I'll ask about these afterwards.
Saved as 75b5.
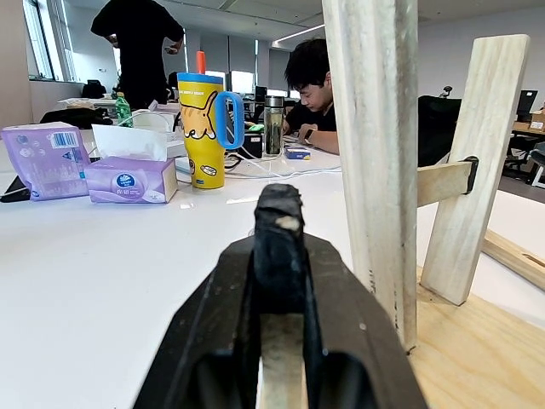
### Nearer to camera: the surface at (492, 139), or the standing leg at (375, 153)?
the standing leg at (375, 153)

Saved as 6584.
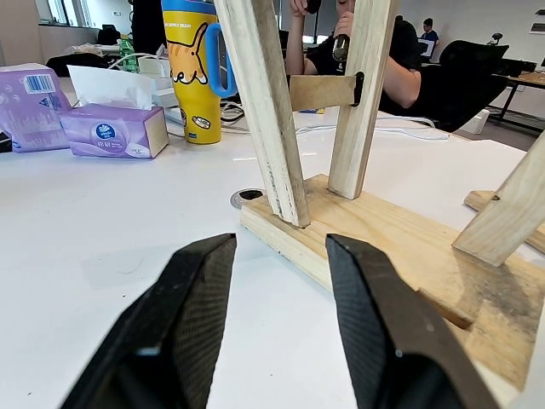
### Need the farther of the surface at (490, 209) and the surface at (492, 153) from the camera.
the surface at (492, 153)

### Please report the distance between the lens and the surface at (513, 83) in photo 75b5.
approximately 18.6 centimeters

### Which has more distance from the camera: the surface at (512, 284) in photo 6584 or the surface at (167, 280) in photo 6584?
the surface at (512, 284) in photo 6584

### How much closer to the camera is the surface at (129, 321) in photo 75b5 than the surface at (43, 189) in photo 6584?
9.8 centimeters

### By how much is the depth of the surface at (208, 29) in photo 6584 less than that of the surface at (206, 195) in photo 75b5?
11.1 centimeters

